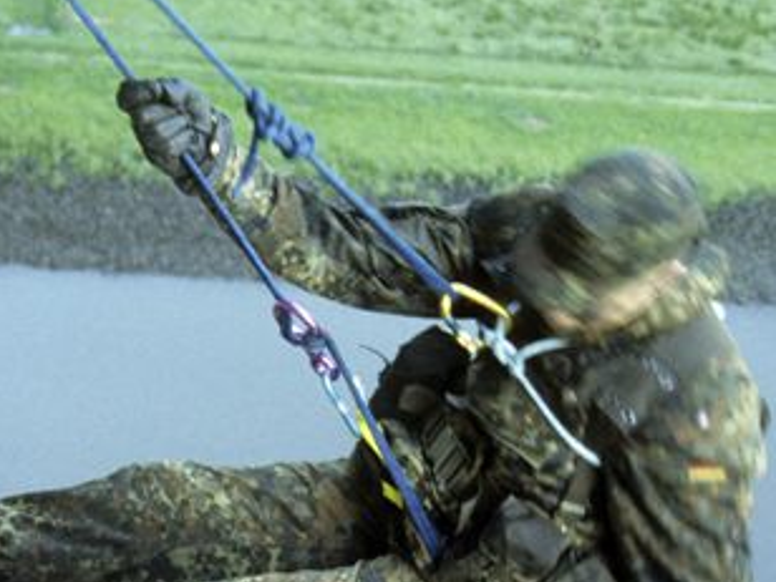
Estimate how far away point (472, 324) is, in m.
4.062
